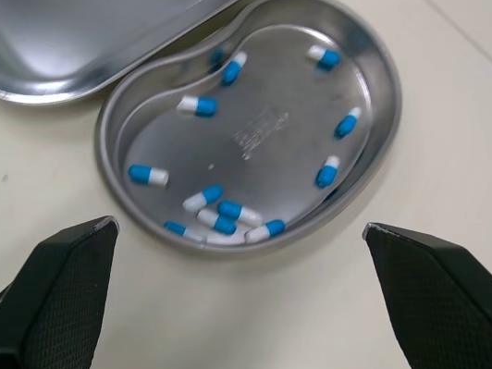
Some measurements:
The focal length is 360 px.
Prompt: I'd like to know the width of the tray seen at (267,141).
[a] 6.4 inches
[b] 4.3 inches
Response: [b]

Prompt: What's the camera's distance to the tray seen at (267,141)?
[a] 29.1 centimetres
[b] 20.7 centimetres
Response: [b]

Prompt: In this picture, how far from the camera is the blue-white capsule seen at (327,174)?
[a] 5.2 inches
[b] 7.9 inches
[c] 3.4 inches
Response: [b]

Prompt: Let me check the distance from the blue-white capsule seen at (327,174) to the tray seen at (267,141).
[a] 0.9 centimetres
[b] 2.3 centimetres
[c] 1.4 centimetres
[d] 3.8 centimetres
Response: [d]

